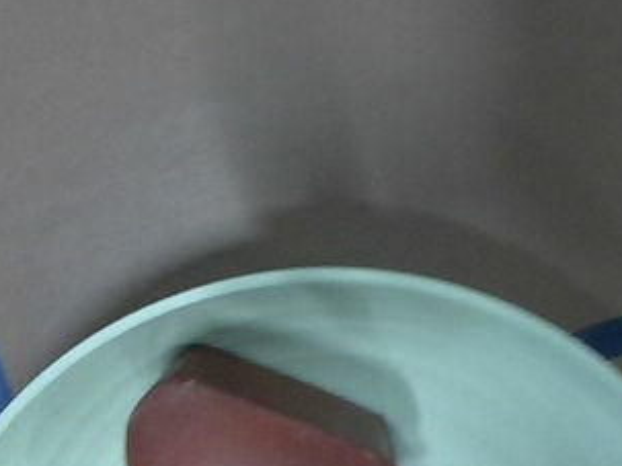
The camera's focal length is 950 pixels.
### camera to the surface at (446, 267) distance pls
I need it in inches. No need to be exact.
9 in

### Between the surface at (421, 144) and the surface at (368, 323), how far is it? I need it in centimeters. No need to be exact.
4 cm

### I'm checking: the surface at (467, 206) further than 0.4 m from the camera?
no

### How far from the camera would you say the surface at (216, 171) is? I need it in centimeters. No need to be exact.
23 cm

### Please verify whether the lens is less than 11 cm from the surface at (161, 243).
no

